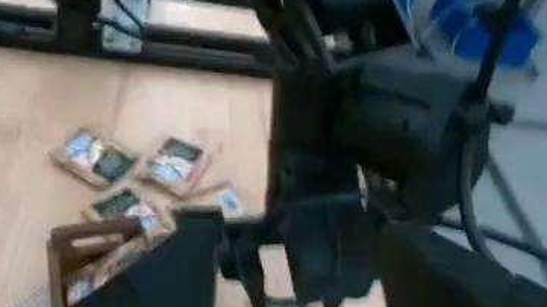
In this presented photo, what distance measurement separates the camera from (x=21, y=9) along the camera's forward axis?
61.9 centimetres

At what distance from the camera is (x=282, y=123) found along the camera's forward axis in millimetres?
296

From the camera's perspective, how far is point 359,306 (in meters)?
0.465

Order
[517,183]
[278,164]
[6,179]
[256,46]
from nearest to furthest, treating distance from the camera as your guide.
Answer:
1. [278,164]
2. [6,179]
3. [256,46]
4. [517,183]

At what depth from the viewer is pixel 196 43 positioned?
0.675 metres

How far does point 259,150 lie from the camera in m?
0.580

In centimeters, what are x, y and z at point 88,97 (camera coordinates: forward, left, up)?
(57.2, 22.0, 6.7)

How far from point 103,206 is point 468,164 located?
0.351 meters

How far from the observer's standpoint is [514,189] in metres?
1.900

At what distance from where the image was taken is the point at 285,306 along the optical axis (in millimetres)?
387

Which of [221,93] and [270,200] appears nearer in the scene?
[270,200]

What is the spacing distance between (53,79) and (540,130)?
220.4cm

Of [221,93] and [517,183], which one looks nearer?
[221,93]

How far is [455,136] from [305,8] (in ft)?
0.321

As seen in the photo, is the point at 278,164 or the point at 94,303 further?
the point at 278,164

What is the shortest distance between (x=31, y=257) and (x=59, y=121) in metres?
0.174

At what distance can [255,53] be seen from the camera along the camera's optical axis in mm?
688

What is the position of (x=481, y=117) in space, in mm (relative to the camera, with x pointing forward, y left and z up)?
(237, -98, 17)

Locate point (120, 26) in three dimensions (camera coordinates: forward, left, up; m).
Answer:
(0.626, 0.199, 0.166)

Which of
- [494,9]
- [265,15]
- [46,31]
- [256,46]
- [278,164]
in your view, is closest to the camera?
[265,15]

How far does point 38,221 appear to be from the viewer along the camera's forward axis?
0.445 meters

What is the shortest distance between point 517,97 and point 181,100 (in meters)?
2.204

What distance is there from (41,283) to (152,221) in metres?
0.109
